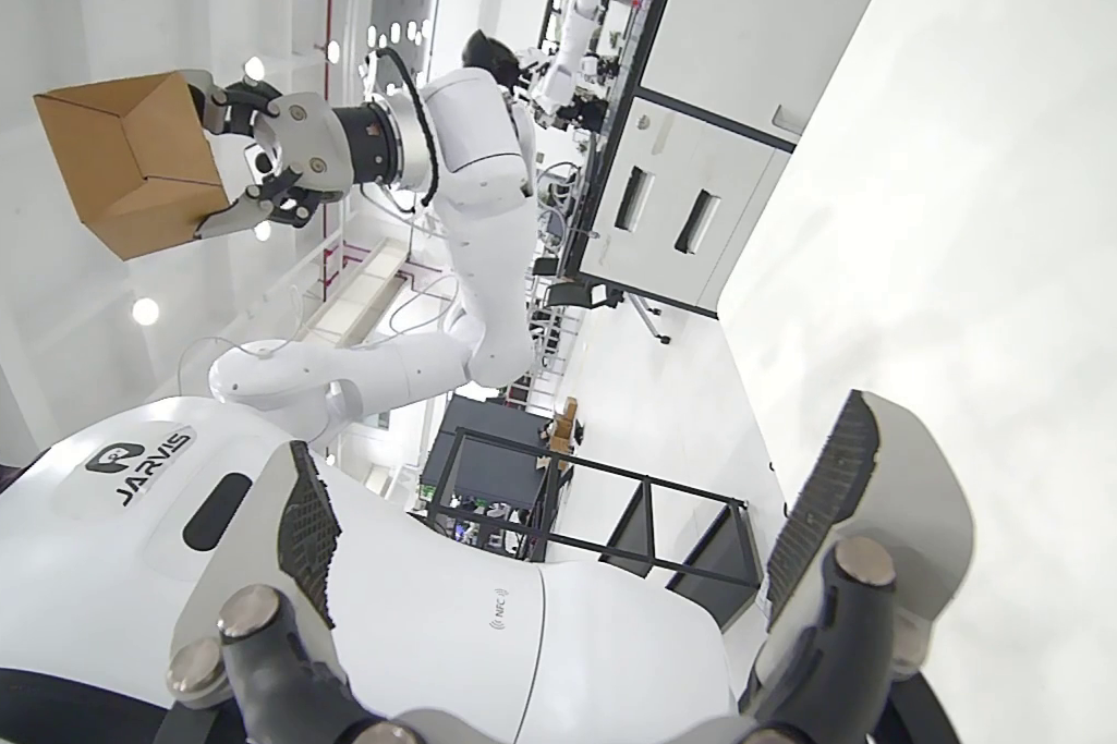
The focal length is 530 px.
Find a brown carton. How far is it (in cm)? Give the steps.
Location: (129, 145)
Edges: (107, 82), (165, 247)
Span in the image = √((165 - 107)² + (247 - 82)²) = 175 px
True span ≈ 10.2 cm
Distance = focal length × true span / span in the image = 530 × 10.2 / 175 = 30.9 cm
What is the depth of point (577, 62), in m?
1.765
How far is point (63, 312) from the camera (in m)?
4.312
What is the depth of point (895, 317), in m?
0.417
